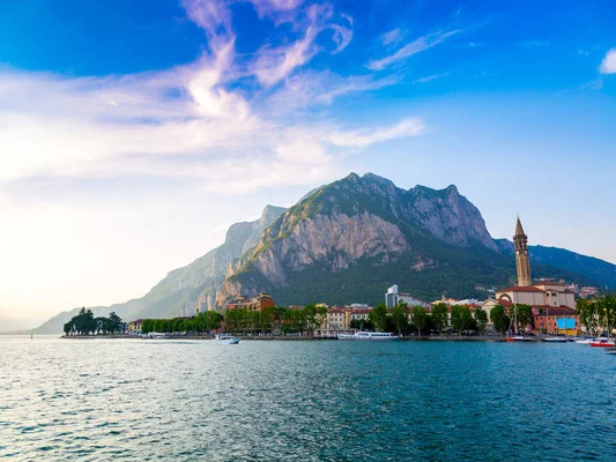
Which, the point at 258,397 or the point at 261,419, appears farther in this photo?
the point at 258,397

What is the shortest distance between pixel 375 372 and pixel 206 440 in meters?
41.7

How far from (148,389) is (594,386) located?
5028 cm

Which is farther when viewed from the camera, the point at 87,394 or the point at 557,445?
the point at 87,394

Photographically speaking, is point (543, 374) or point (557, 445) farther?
point (543, 374)

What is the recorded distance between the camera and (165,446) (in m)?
30.5

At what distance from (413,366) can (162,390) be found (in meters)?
40.7

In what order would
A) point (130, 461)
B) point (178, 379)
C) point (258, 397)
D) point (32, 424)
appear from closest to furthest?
point (130, 461), point (32, 424), point (258, 397), point (178, 379)

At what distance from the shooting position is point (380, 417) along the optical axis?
38658mm

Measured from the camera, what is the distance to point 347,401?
45702 millimetres

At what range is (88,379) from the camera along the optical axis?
6510cm

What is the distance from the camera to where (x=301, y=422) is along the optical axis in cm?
3701

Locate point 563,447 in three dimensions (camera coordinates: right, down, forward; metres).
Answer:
(15.86, 13.50, 30.34)

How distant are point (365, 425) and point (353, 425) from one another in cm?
94

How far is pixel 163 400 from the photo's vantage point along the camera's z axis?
156 ft

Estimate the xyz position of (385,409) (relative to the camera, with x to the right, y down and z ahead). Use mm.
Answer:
(6675, 15455, 42009)

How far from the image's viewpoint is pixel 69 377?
68.1 metres

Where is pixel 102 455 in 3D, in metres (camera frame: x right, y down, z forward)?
(-12.06, 13.21, 28.40)

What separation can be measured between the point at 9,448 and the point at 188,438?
1094cm

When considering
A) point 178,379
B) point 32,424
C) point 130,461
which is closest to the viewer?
point 130,461

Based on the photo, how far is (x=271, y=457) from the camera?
27906 millimetres

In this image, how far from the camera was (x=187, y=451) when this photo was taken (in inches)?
1158

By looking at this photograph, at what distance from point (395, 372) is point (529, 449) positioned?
39917mm
